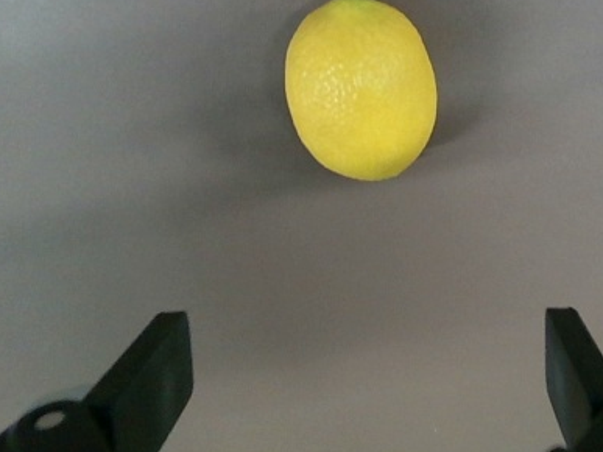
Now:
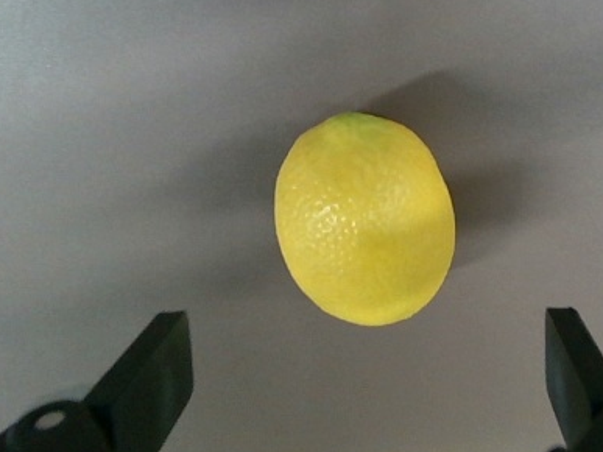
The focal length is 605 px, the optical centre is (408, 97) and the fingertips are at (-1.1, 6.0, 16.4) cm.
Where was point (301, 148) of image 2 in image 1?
[309, 22]
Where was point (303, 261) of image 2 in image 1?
[309, 115]
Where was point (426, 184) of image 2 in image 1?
[414, 54]
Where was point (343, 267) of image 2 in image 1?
[344, 119]
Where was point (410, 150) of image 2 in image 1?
[402, 26]
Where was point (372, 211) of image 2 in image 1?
[370, 71]
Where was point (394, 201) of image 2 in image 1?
[388, 65]
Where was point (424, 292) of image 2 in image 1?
[411, 148]
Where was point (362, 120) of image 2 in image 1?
out of view
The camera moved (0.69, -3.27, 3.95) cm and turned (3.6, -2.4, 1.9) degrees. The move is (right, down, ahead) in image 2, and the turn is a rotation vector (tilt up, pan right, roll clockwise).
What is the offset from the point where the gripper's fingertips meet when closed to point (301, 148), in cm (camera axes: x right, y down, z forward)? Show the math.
Match in image 1: (309, 22)
Lens distortion: small
Corrected for the turn = (309, 22) rotated by (-3.6, 2.4, -1.9) degrees = (334, 64)
Shift in y = 64 - 148 = -84 px
Pixels from centre = 64 - 97 = -33 px
Depth = (focal length × move down - pixels from centre × move ahead) / shift = (605 × (-3.27) - (-33) × 3.95) / (-84) = (-1978.35 - (-130.35)) / (-84) = -1848 / (-84) = 22.0 cm
Right of the camera = (x - centre x) × depth / focal length = (301 - 408) × 22.0 / 605 = -3.9 cm
Down from the camera = (y - centre y) × depth / focal length = (148 - 97) × 22.0 / 605 = 1.9 cm
From the fingertips = (right, down, depth) - fingertips = (-3.9, 1.9, 22.0) - (-1.1, 6.0, 16.4) = (-2.8, -4.1, 5.6) cm
Is that point where the fingertips would close? no
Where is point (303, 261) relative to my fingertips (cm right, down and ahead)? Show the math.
Match in image 1: (309, 115)
Lens distortion: small
Corrected for the turn = (309, 115) rotated by (-3.6, 2.4, -1.9) degrees = (336, 156)
Shift in y = 156 - 261 = -105 px
Pixels from centre = 156 - 97 = 59 px
Depth = (focal length × move down - pixels from centre × move ahead) / shift = (605 × (-3.27) - 59 × 3.95) / (-105) = (-1978.35 - 233.05) / (-105) = -2211.4 / (-105) = 21.1 cm
Right of the camera = (x - centre x) × depth / focal length = (303 - 408) × 21.1 / 605 = -3.7 cm
Down from the camera = (y - centre y) × depth / focal length = (261 - 97) × 21.1 / 605 = 5.7 cm
From the fingertips = (right, down, depth) - fingertips = (-3.7, 5.7, 21.1) - (-1.1, 6.0, 16.4) = (-2.6, -0.3, 4.7) cm
Is that point where the fingertips would close? no
